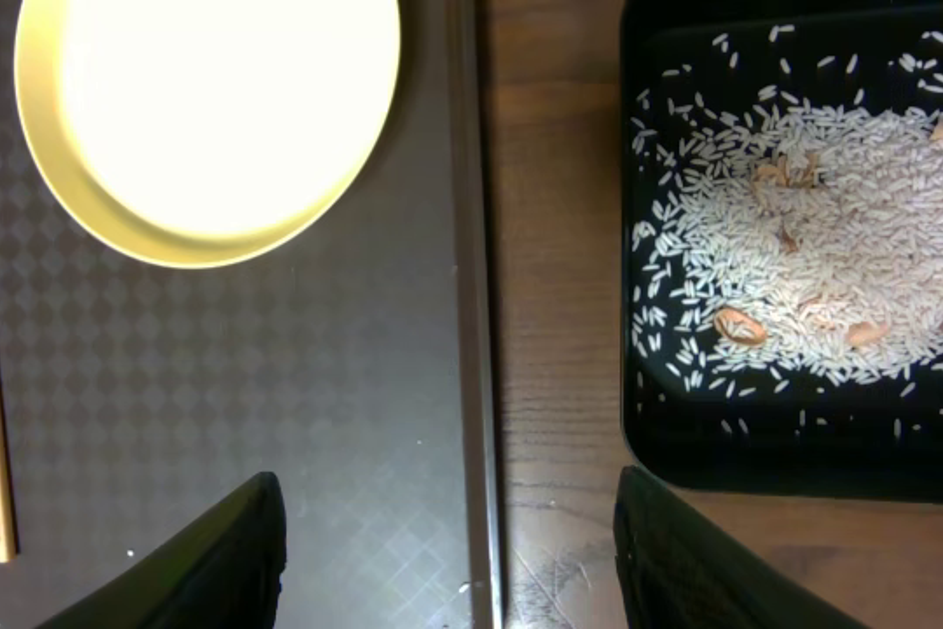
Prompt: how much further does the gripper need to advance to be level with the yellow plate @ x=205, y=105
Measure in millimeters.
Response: 207 millimeters

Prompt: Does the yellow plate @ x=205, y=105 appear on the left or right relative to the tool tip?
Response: Left

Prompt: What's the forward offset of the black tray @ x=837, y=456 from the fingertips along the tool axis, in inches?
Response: 4.1 inches

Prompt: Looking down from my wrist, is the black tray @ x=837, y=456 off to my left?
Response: No

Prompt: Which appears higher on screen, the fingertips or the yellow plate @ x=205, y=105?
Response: The yellow plate @ x=205, y=105

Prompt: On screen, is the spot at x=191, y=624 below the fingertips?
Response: Yes

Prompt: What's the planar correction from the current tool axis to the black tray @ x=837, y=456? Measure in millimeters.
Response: Right by 155 millimeters / down by 71 millimeters

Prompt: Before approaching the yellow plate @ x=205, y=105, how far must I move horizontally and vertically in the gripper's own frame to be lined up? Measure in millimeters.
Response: Left by 110 millimeters / up by 49 millimeters

